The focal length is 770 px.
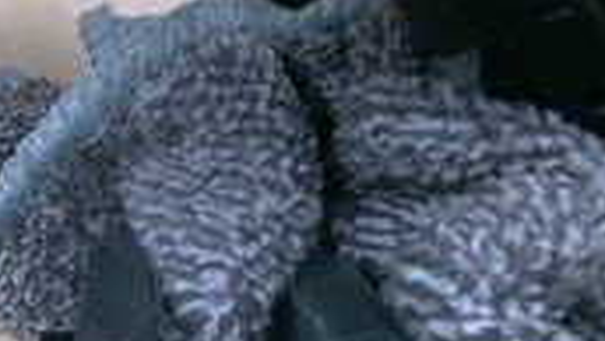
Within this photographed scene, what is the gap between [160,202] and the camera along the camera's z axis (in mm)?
88

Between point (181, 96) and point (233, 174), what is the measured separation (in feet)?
0.036

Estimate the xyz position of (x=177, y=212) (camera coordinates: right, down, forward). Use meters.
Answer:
(-0.014, 0.005, 0.087)

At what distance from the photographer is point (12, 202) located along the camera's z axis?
0.091m

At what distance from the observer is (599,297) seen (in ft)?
0.260

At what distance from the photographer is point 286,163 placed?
9.0 centimetres

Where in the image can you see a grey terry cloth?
(385, 177)

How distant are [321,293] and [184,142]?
24 mm

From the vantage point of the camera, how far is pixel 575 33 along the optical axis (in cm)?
7.9

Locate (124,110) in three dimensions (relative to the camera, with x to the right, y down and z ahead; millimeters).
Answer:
(-21, -7, 90)

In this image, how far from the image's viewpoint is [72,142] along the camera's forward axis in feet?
0.296

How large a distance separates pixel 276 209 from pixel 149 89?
2.0 cm

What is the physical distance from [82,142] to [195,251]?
2.0cm

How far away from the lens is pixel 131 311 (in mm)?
76

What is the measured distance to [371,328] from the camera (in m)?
0.077
